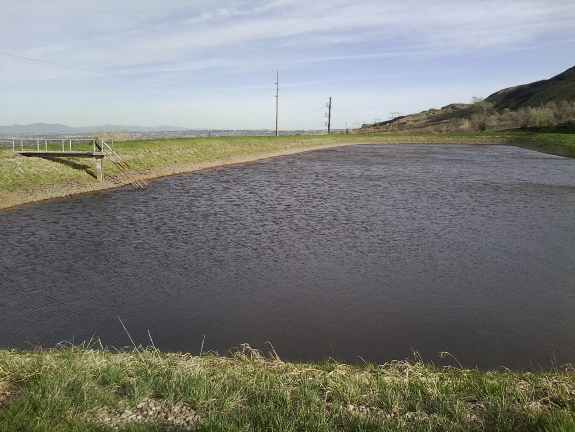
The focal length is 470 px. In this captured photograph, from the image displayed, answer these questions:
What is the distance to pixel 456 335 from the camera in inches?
312

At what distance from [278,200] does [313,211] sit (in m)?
3.28

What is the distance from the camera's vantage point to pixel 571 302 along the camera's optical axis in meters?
9.34

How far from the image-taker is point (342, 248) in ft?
43.7

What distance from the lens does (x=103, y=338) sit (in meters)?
7.80

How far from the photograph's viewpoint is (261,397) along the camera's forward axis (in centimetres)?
488

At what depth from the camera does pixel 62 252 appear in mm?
13039

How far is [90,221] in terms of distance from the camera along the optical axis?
56.5ft

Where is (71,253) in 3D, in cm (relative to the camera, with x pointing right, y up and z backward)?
(-590, -102, -1293)

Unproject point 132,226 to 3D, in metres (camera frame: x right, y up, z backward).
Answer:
(-5.42, -0.36, -16.58)

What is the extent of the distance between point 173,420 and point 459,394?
3002 millimetres

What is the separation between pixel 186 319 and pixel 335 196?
1598cm

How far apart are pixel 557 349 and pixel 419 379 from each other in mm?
3327

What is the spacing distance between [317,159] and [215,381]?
4372cm

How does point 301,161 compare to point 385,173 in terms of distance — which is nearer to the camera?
point 385,173

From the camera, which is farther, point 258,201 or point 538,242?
point 258,201

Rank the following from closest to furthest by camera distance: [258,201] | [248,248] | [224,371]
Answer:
[224,371] → [248,248] → [258,201]

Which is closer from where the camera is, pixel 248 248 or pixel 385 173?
pixel 248 248

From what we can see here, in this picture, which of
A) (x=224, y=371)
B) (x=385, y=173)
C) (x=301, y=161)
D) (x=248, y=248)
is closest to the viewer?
(x=224, y=371)

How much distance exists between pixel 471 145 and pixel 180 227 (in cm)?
6296

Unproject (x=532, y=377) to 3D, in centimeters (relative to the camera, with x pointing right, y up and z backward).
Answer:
(307, -201, -594)

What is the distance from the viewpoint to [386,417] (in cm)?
455

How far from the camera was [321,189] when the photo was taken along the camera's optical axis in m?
26.5
